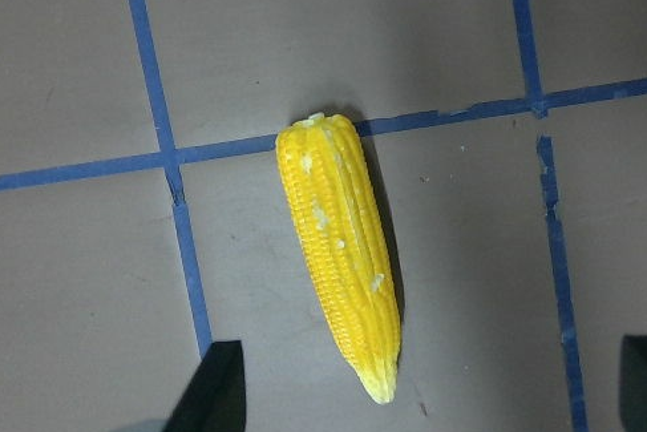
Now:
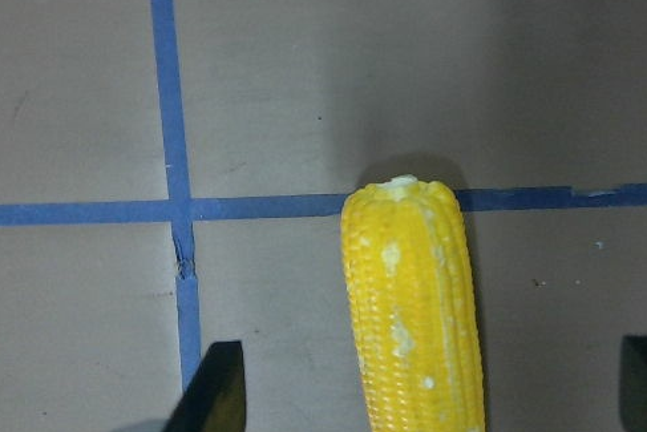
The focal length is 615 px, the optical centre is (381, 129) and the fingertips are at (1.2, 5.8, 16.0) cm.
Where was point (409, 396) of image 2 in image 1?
[331, 255]
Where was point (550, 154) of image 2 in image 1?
[420, 89]
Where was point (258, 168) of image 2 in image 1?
[220, 122]
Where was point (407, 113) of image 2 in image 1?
[317, 72]
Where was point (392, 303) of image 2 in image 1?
[311, 195]
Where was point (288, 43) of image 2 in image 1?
[230, 32]
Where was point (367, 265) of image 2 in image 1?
[292, 172]
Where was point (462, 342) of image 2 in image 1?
[363, 216]
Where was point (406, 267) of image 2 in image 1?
[317, 169]
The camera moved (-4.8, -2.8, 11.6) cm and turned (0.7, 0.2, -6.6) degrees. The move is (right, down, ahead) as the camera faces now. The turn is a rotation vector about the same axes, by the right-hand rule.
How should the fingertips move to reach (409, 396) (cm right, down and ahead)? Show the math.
In image 1: (331, 255)
Lens distortion: small
Without the rotation = (331, 255) rotated by (-0.7, -0.2, 6.6) degrees = (314, 256)
Shift in y = 256 - 396 = -140 px
Pixels from centre = 256 - 129 = 127 px
Depth = (focal length * move down - pixels from centre * move ahead) / shift = (615 * (-2.8) - 127 * 11.6) / (-140) = (-1722 - 1473.2) / (-140) = -3195.2 / (-140) = 22.8 cm
Right of the camera = (x - centre x) * depth / focal length = (409 - 381) * 22.8 / 615 = 1.0 cm
Down from the camera = (y - centre y) * depth / focal length = (396 - 129) * 22.8 / 615 = 9.9 cm
Offset = (right, down, depth) - fingertips = (1.0, 9.9, 22.8) - (1.2, 5.8, 16.0) = (-0.2, 4.1, 6.8) cm
Between the fingers? no
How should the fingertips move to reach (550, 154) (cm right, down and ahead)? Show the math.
In image 1: (420, 89)
Lens distortion: small
Without the rotation = (420, 89) rotated by (-0.7, -0.2, 6.6) degrees = (422, 101)
Shift in x = 422 - 550 = -128 px
Pixels from centre = 422 - 381 = 41 px
Depth = (focal length * move right - pixels from centre * move ahead) / shift = (615 * (-4.8) - 41 * 11.6) / (-128) = (-2952 - 475.6) / (-128) = -3427.6 / (-128) = 26.8 cm
Right of the camera = (x - centre x) * depth / focal length = (550 - 381) * 26.8 / 615 = 7.4 cm
Down from the camera = (y - centre y) * depth / focal length = (154 - 129) * 26.8 / 615 = 1.1 cm
Offset = (right, down, depth) - fingertips = (7.4, 1.1, 26.8) - (1.2, 5.8, 16.0) = (6.2, -4.7, 10.8) cm
Between the fingers? no
